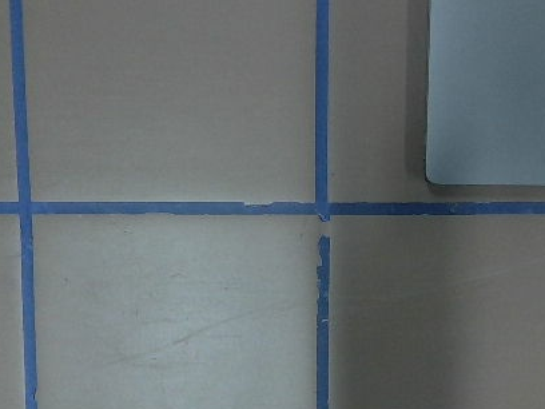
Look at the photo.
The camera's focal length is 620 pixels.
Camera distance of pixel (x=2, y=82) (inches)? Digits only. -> 20
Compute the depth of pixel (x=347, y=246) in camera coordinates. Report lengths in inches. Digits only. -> 20
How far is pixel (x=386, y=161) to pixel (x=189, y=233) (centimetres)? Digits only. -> 17
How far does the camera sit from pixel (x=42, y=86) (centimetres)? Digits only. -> 50
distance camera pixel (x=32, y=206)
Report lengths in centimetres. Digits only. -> 51
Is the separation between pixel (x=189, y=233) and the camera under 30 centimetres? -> Nope.
